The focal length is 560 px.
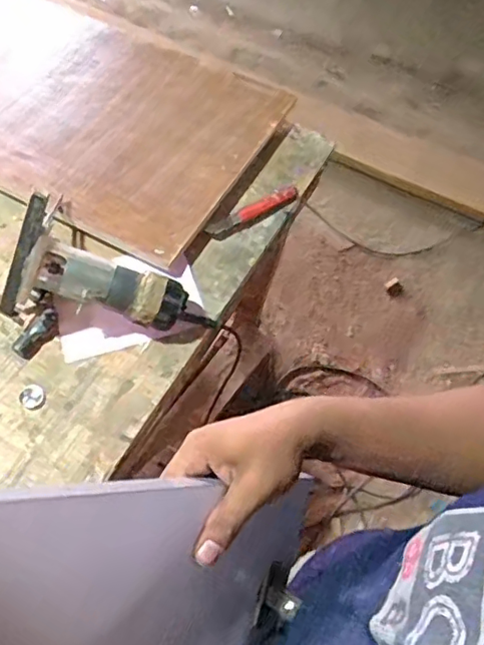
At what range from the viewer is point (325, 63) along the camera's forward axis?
2.50 metres

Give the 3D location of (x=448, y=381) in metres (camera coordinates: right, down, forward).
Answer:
(0.635, 0.177, 1.791)

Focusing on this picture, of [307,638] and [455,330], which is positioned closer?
[307,638]

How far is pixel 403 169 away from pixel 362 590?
6.625 ft

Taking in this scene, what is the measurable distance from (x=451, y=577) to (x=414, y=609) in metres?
0.03

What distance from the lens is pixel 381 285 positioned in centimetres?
195.2

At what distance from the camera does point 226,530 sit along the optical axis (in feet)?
1.40

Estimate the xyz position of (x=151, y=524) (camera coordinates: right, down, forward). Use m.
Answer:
(-0.064, 0.141, 0.400)

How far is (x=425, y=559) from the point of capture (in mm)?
346

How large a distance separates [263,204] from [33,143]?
1.405 ft

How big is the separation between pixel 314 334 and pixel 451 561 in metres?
1.49

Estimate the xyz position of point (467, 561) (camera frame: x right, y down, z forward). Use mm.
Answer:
(116, 123, 307)

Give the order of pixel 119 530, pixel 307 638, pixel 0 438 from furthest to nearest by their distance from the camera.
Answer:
1. pixel 0 438
2. pixel 307 638
3. pixel 119 530

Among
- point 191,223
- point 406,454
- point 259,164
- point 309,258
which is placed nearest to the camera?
point 406,454

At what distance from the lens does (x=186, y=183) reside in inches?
37.93

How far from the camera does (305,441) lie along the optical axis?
453 mm

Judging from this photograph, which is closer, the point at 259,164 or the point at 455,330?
the point at 259,164

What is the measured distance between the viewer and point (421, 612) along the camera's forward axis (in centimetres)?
32.1

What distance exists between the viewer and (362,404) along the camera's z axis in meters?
0.49

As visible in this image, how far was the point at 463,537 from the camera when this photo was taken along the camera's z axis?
32.3 cm

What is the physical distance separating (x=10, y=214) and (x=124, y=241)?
211 mm

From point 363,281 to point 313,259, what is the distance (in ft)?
0.62

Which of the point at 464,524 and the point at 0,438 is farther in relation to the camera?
the point at 0,438
